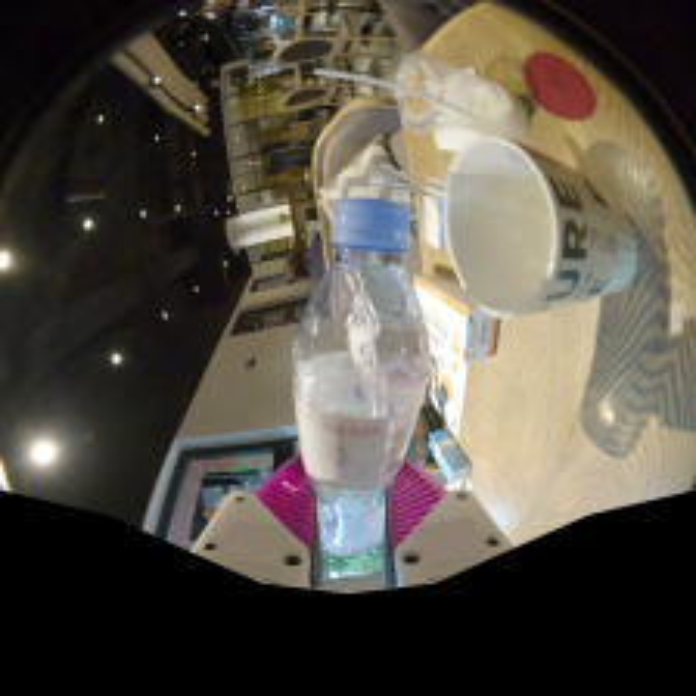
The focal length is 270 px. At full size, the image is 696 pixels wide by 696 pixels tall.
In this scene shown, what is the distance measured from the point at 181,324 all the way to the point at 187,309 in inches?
13.87

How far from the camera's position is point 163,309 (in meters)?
2.91

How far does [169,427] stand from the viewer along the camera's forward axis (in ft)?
6.55

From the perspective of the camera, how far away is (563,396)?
0.20 meters

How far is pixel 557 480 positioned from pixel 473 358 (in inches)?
7.42

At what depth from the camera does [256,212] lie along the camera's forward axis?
4419 mm

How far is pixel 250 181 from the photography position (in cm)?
491.9

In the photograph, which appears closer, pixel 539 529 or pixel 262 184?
pixel 539 529

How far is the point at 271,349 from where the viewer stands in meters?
3.17

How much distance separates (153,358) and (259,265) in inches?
158.02

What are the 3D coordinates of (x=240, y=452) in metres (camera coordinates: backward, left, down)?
(-1.876, 0.845, 0.819)

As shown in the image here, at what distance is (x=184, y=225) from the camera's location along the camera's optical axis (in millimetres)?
3731

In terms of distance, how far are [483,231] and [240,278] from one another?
6.28 meters

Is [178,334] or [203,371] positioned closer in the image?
[203,371]

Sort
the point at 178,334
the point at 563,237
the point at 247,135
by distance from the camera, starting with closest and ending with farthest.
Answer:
the point at 563,237 < the point at 178,334 < the point at 247,135

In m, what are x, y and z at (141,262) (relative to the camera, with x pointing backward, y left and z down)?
(-2.446, 2.545, -1.026)

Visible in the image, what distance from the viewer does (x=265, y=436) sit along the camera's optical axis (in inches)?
78.44
